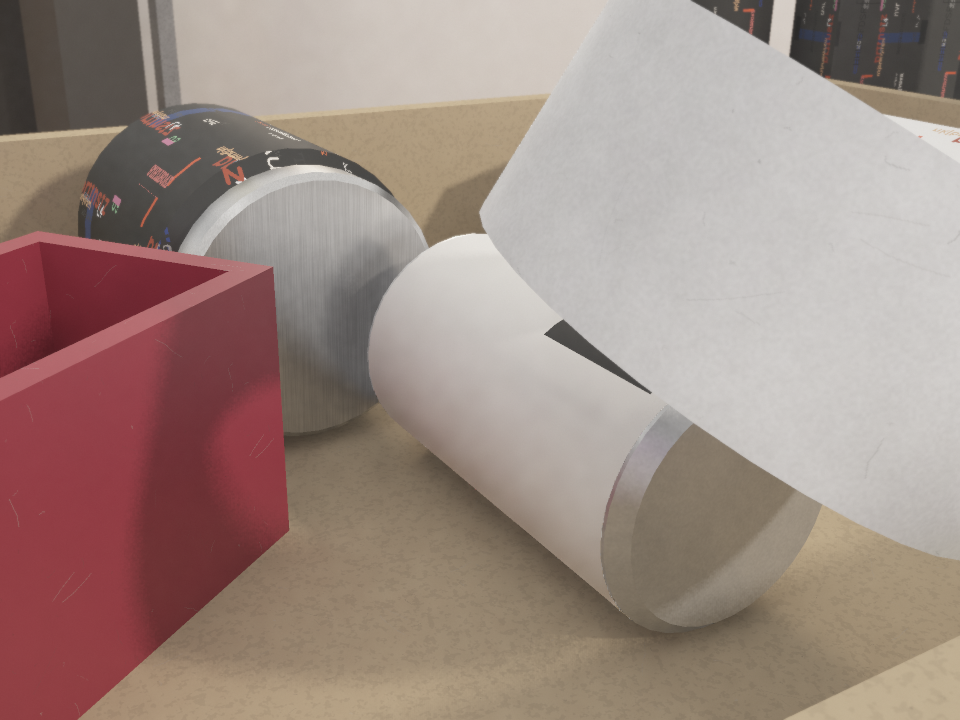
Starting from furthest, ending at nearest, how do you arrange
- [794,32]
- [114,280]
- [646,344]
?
[794,32]
[114,280]
[646,344]

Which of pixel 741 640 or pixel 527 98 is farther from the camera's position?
pixel 527 98

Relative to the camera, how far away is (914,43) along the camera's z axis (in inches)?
24.54

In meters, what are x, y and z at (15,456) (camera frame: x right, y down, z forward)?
(-0.083, 0.017, 0.191)

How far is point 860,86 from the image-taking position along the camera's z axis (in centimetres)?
57.4

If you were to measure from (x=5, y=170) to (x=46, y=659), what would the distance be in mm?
256

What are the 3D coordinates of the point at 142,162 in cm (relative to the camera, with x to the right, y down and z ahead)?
(-10.9, -6.4, 34.5)

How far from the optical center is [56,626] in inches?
8.18

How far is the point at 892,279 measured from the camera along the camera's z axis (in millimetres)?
142

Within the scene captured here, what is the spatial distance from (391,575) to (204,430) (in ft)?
0.199

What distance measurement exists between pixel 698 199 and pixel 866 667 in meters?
0.137

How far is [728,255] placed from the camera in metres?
0.148

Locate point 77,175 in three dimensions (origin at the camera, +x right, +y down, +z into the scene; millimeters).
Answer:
(-158, -72, 420)

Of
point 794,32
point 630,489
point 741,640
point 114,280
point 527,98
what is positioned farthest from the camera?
point 794,32

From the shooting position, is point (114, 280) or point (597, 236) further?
point (114, 280)

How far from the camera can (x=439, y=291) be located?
29.1 centimetres

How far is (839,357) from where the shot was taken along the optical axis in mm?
146

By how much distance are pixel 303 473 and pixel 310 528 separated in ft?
0.103

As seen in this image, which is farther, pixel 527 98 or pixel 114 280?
pixel 527 98

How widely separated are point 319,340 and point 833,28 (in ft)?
1.372

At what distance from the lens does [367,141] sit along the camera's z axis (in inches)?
18.85

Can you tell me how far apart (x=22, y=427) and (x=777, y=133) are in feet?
0.450

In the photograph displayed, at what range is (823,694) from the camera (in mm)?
229
